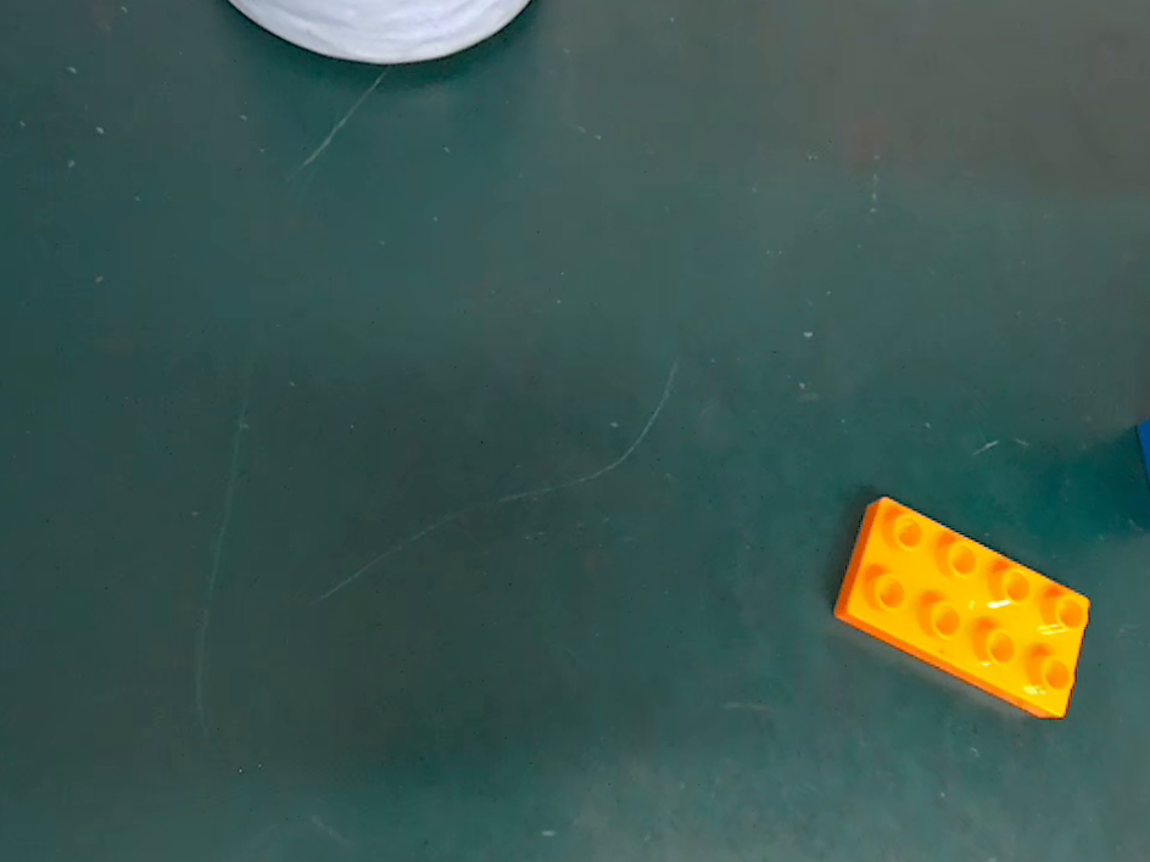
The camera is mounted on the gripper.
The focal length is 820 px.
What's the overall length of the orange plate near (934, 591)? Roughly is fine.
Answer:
6 cm.
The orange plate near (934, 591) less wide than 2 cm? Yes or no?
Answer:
No.
